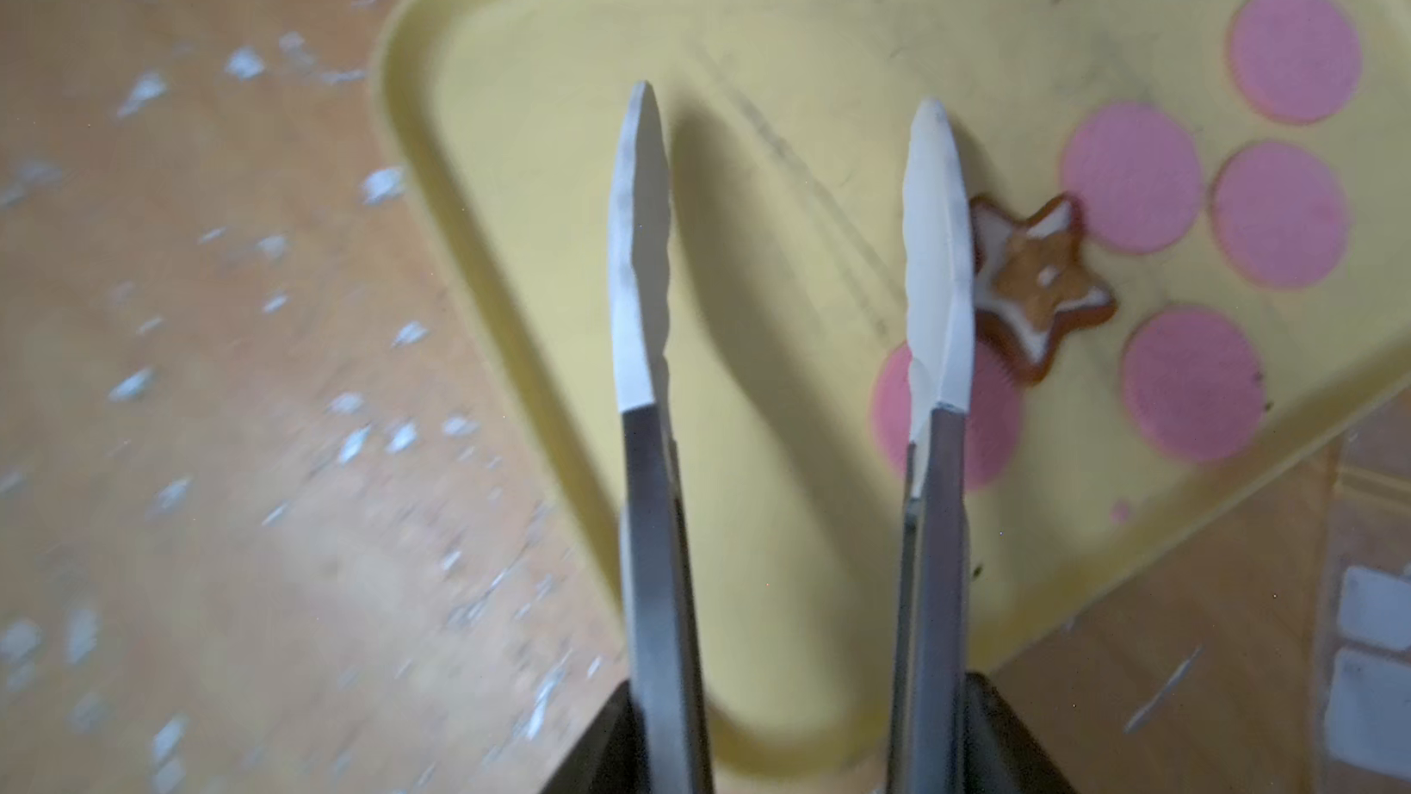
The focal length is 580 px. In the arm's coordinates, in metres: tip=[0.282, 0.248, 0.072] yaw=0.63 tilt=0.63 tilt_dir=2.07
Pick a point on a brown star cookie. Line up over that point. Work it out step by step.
Brown star cookie: at (1039, 298)
Going straight down, the gripper lands at: (769, 618)
Error right in the image ≈ 0.069 m
Error up in the image ≈ 0.080 m
Image right, in the arm's axes = (cos(yaw), sin(yaw)) = (cos(0.63), sin(0.63)) = (0.808, 0.589)
Image up, in the arm's axes = (-sin(yaw), cos(yaw)) = (-0.589, 0.808)
Move = error right × image right + error up × image up = 0.069 × (0.808, 0.589) + 0.080 × (-0.589, 0.808) = (0.009, 0.105) m
Goal = tip + move = (0.282, 0.248) + (0.009, 0.105) = (0.291, 0.353) m
Distance to move = √(0.009² + 0.105²) = 0.105 m
Lined up already (within 0.02 m)? 0.105 ≥ 0.02, so no
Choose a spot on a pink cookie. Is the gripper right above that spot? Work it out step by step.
Pink cookie: at (1291, 46)
Going straight down, the gripper lands at: (769, 618)
Error right in the image ≈ 0.165 m
Error up in the image ≈ 0.164 m
Image right, in the arm's axes = (cos(yaw), sin(yaw)) = (cos(0.63), sin(0.63)) = (0.808, 0.589)
Image up, in the arm's axes = (-sin(yaw), cos(yaw)) = (-0.589, 0.808)
Move = error right × image right + error up × image up = 0.165 × (0.808, 0.589) + 0.164 × (-0.589, 0.808) = (0.037, 0.230) m
Goal = tip + move = (0.282, 0.248) + (0.037, 0.230) = (0.319, 0.478) m
Distance to move = √(0.037² + 0.230²) = 0.233 m
Lined up (within 0.02 m)? 0.233 ≥ 0.02, so no
